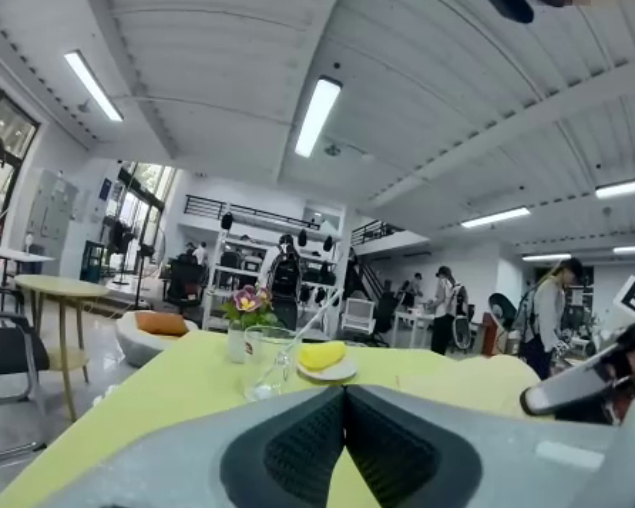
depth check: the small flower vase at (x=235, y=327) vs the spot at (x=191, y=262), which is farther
the spot at (x=191, y=262)
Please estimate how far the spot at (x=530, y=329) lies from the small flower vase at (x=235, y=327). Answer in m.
2.15 metres
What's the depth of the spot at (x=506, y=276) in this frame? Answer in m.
4.18 metres
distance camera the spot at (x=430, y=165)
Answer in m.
2.65 metres
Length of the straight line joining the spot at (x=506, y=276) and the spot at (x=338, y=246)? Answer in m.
4.36 metres
